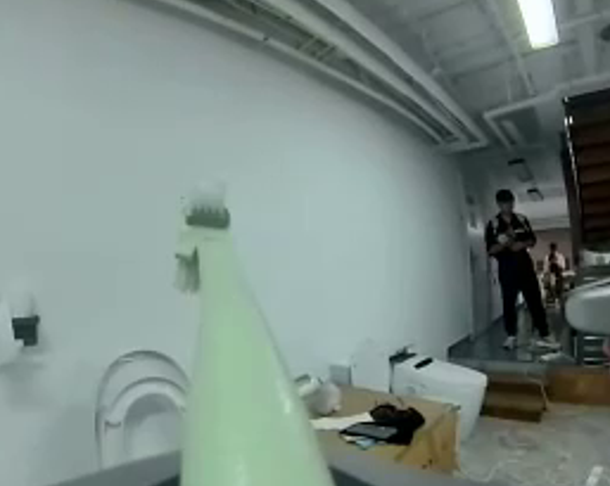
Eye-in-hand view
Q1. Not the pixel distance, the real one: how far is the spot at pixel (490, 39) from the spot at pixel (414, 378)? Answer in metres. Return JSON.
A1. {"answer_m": 2.51}

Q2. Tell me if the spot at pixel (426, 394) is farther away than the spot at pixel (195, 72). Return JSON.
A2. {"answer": true}

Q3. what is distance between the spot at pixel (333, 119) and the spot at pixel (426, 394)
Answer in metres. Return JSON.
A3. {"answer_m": 1.88}

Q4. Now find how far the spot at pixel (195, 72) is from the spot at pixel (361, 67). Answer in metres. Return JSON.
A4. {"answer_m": 1.29}

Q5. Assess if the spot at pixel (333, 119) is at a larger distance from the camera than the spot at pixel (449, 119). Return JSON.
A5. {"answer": false}

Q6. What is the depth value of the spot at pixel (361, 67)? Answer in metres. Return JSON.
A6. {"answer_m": 2.35}

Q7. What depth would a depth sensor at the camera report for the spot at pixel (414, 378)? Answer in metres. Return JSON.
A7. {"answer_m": 2.25}

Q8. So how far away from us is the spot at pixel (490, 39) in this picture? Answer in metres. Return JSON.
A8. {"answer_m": 2.41}

